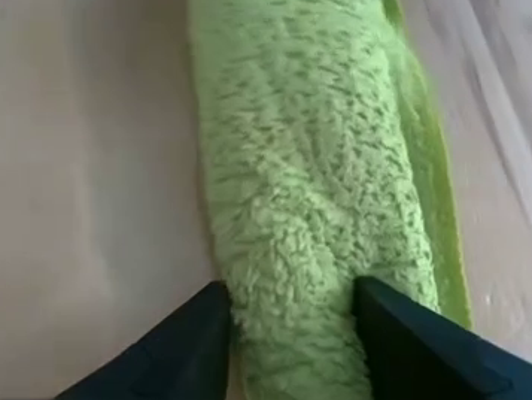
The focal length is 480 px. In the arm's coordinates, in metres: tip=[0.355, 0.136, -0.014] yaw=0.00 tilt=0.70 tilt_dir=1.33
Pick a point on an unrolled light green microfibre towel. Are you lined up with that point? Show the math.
Unrolled light green microfibre towel: at (328, 194)
Going straight down, the gripper lands at: (297, 299)
Gap right in the picture ≈ 0.002 m
Gap up in the picture ≈ 0.019 m
Picture right, in the arm's axes = (cos(yaw), sin(yaw)) = (cos(0.00), sin(0.00)) = (1.000, 0.000)
Picture up, in the arm's axes = (-sin(yaw), cos(yaw)) = (0.000, 1.000)
Move = gap right × picture right + gap up × picture up = 0.002 × (1.000, 0.000) + 0.019 × (0.000, 1.000) = (0.002, 0.019) m
Goal = tip + move = (0.355, 0.136) + (0.002, 0.019) = (0.357, 0.155) m
Distance to move = √(0.002² + 0.019²) = 0.019 m
Lined up (within 0.02 m)? 0.019 < 0.02, so yes
